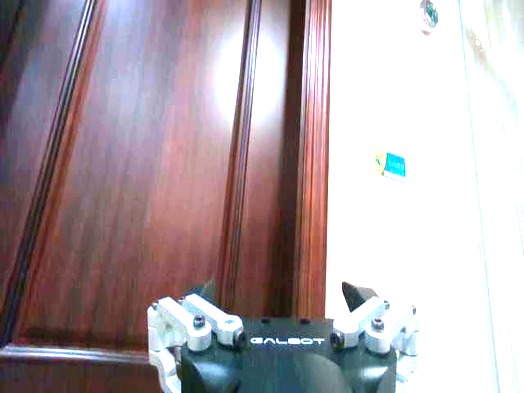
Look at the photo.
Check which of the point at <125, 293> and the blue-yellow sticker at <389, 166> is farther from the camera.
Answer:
The blue-yellow sticker at <389, 166>
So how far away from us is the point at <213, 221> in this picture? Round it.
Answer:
26 inches
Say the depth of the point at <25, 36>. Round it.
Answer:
24 inches
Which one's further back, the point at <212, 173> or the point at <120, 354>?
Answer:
The point at <212, 173>
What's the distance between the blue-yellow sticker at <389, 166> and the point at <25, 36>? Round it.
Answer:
36 inches
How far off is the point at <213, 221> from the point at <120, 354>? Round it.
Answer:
11 inches
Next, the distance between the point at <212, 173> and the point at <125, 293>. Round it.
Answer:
11 inches
